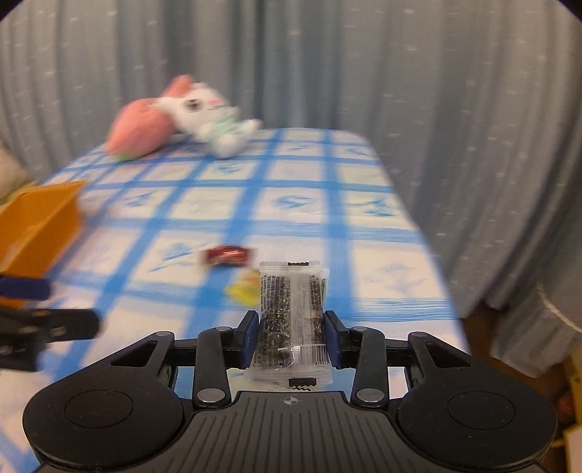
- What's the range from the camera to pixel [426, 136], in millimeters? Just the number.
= 656
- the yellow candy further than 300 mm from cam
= Nope
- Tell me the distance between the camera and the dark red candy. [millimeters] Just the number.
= 266
